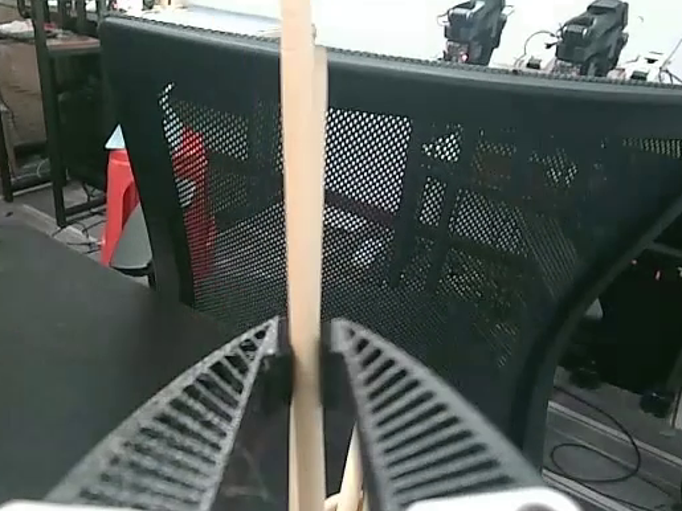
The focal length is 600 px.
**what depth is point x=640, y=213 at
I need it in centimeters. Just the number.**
45.8

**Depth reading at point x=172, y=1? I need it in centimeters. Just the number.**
222.8

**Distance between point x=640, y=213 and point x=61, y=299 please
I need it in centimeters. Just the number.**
46.9

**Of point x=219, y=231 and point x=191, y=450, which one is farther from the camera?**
point x=219, y=231

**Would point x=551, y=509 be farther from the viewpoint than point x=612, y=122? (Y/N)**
N

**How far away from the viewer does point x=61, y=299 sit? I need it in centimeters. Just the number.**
50.6

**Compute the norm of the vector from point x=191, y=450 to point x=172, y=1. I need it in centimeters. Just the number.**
243.3

